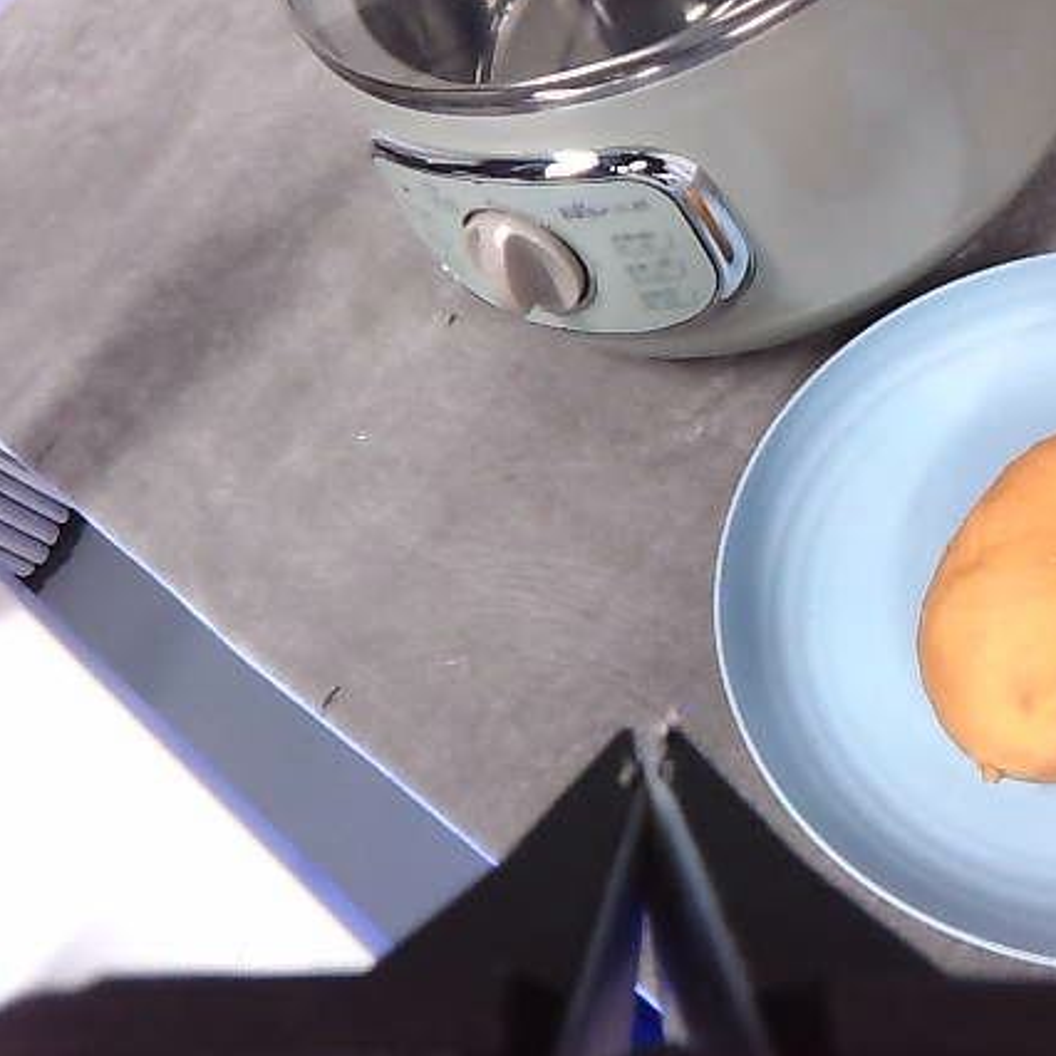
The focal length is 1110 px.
Does the knob have a width below 20 millimeters? (Y/N)
Answer: N
Considering only the vertical axis of the image, is the knob down or up from the lid?
Answer: Down
